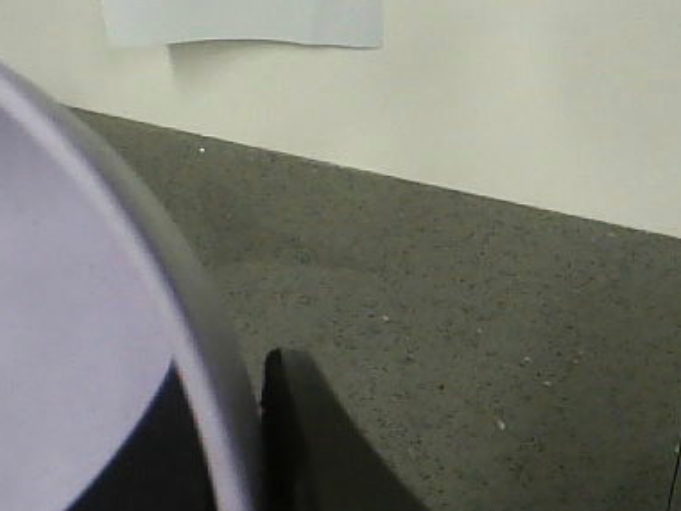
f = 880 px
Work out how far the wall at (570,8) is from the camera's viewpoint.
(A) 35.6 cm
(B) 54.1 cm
B
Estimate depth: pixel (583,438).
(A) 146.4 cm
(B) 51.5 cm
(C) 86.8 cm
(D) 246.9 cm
B
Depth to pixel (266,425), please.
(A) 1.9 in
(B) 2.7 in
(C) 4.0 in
C
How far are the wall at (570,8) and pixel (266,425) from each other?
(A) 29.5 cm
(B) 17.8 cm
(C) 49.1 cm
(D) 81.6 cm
C
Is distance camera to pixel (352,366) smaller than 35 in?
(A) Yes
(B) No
A
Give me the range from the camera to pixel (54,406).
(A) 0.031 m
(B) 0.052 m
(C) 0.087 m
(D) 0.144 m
D
